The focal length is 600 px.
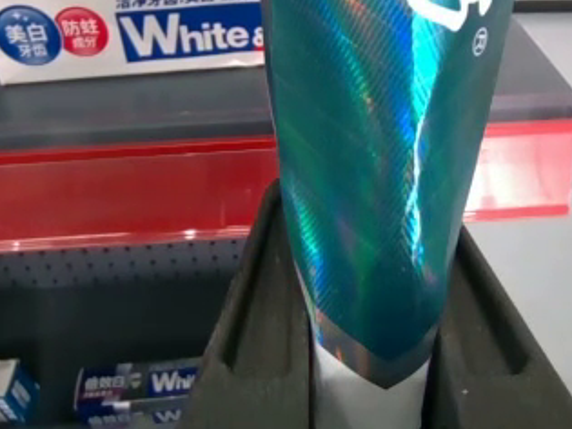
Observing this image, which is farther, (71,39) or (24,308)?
(24,308)

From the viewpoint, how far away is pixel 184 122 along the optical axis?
0.235 m

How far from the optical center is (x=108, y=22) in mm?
250

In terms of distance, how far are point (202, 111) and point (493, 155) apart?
0.389 feet

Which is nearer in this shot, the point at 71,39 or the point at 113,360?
the point at 71,39

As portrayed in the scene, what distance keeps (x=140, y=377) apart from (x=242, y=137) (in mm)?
402

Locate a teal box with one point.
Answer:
(384, 88)

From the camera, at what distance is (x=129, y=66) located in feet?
0.865

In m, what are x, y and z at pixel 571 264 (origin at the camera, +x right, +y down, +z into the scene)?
(0.616, 0.109, 1.250)

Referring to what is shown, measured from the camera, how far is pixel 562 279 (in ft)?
4.035

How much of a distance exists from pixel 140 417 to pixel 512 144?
0.456 metres

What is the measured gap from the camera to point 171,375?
56.8 centimetres

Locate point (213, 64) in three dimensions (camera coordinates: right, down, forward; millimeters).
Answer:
(-32, -66, 266)

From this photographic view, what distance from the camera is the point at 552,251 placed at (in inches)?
50.26

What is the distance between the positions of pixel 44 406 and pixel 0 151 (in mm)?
464

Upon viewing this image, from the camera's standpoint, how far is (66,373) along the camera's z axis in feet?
2.105

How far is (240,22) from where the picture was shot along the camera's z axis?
0.254 metres
